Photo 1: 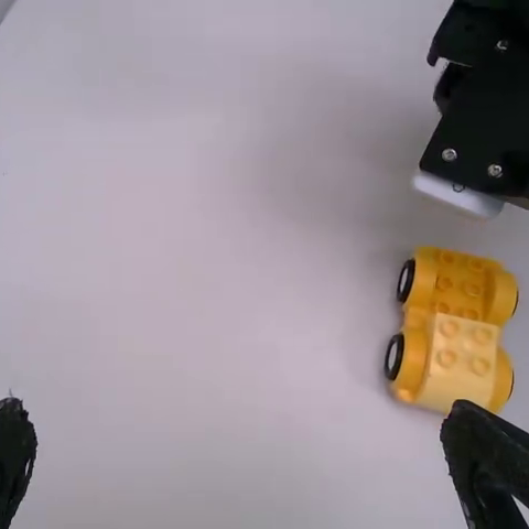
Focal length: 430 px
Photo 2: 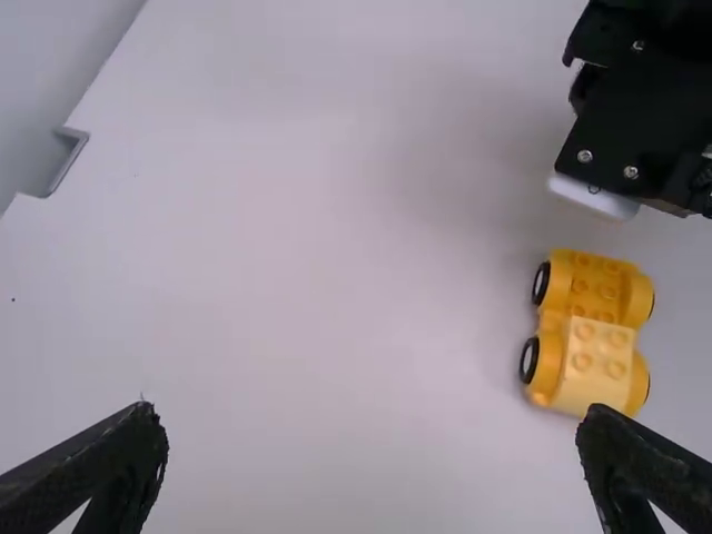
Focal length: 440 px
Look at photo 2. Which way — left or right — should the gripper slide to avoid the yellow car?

left

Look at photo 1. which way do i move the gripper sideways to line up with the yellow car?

right

